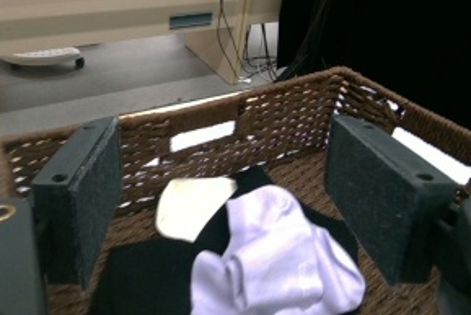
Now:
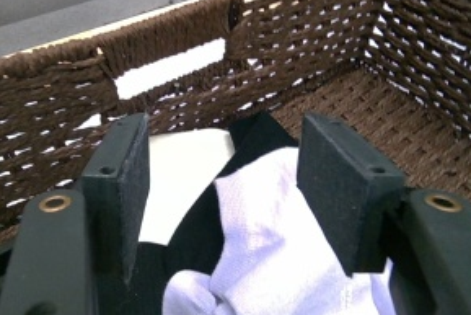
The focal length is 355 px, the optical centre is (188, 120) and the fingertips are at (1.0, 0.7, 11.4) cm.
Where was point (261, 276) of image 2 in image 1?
[253, 248]
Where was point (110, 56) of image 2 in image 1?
[172, 123]
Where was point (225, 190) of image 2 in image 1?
[233, 207]
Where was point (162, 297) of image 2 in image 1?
[190, 270]
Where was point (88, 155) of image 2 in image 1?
[147, 184]
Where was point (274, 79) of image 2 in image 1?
[264, 151]
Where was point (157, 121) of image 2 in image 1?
[190, 168]
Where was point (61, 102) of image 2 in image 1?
[140, 147]
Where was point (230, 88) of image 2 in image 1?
[236, 153]
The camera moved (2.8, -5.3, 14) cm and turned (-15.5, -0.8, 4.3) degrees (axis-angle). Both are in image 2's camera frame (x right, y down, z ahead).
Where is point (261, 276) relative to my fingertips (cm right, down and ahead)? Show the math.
In image 1: (253, 248)
Lens distortion: small
With the camera's turn undone = (253, 248) rotated by (15.5, 0.8, -4.3) degrees = (260, 142)
Parallax in y = 142 - 276 = -134 px
Pixels from centre = 142 - 120 = 22 px
Depth = (focal length * move down - pixels from centre * move ahead) / parallax = (355 * (-5.3) - 22 * 14) / (-134) = (-1881.5 - 308) / (-134) = -2189.5 / (-134) = 16.3 cm
Right of the camera = (x - centre x) * depth / focal length = (261 - 188) * 16.3 / 355 = 3.4 cm
Down from the camera = (y - centre y) * depth / focal length = (276 - 120) * 16.3 / 355 = 7.2 cm
Offset = (right, down, depth) - fingertips = (3.4, 7.2, 16.3) - (1.0, 0.7, 11.4) = (2.4, 6.5, 4.9) cm
Between the fingers? no
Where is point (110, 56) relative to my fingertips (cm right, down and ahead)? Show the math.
In image 1: (172, 123)
Lens distortion: small
With the camera's turn undone = (172, 123) rotated by (15.5, 0.8, -4.3) degrees = (173, 26)
Parallax in x = 173 - 110 = 63 px
Pixels from centre = 173 - 188 = -15 px
Depth = (focal length * move right - pixels from centre * move ahead) / parallax = (355 * 2.8 - (-15) * 14) / 63 = (994 - (-210)) / 63 = 1204 / 63 = 19.1 cm
Right of the camera = (x - centre x) * depth / focal length = (110 - 188) * 19.1 / 355 = -4.2 cm
Down from the camera = (y - centre y) * depth / focal length = (56 - 120) * 19.1 / 355 = -3.4 cm
Offset = (right, down, depth) - fingertips = (-4.2, -3.4, 19.1) - (1.0, 0.7, 11.4) = (-5.2, -4.1, 7.7) cm
Between the fingers? no
